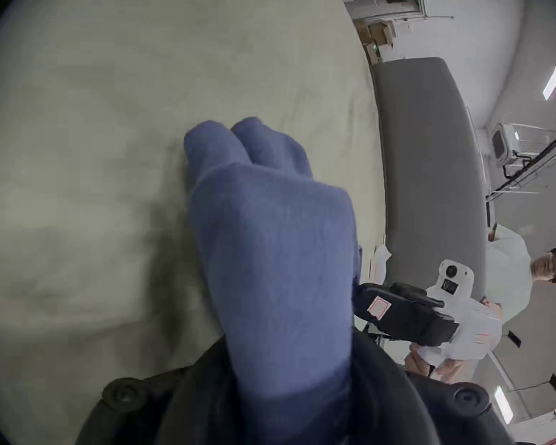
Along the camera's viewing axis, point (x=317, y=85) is 238 mm out.
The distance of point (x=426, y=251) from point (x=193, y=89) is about 966 mm.
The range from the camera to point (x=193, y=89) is 96 mm.
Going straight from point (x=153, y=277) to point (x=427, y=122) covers 1183 mm.
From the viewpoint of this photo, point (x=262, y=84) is 146 mm away.
